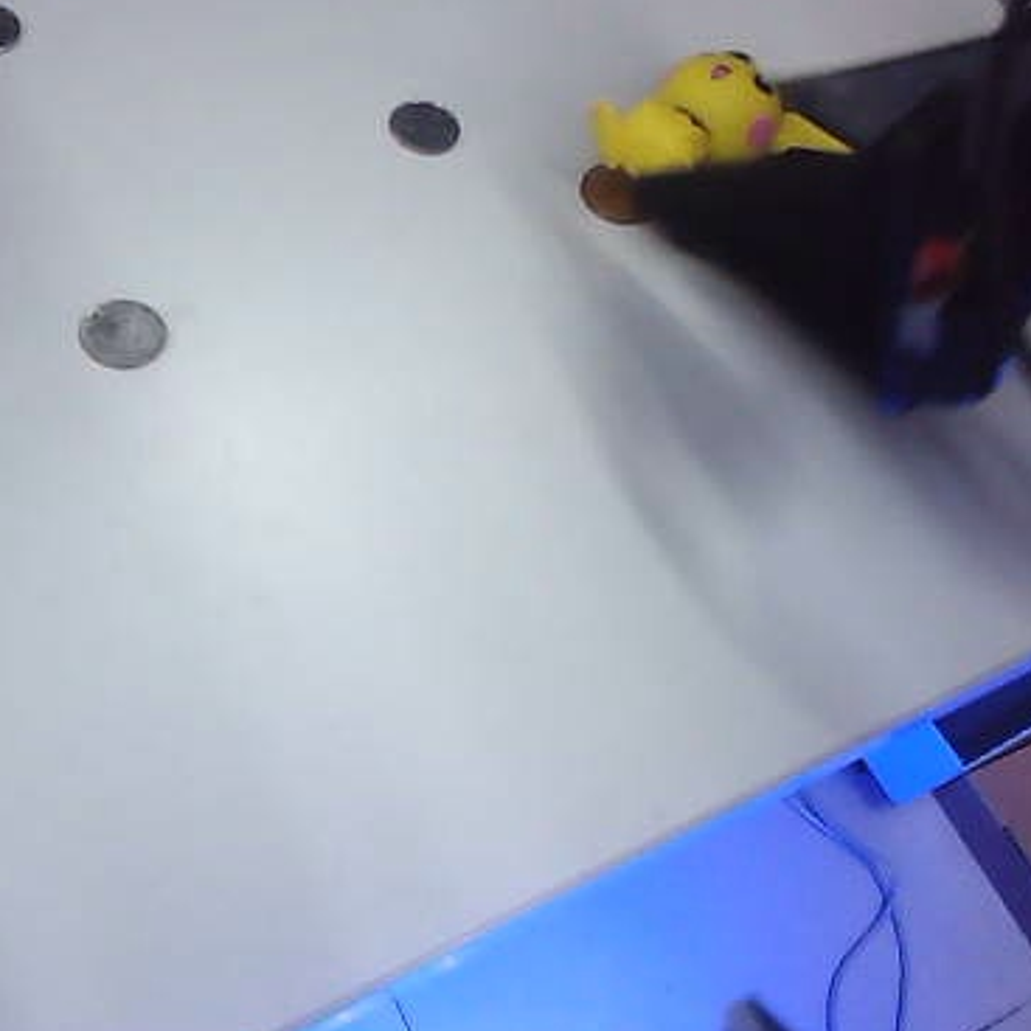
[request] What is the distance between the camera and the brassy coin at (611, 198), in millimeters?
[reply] 327 millimeters.
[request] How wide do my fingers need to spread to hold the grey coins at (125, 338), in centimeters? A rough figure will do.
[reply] 2 centimeters.
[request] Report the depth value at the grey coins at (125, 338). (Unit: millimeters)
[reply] 282 millimeters.
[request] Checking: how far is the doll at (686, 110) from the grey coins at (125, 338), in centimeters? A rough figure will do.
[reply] 15 centimeters.
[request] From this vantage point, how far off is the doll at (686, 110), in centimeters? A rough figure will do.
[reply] 32 centimeters.
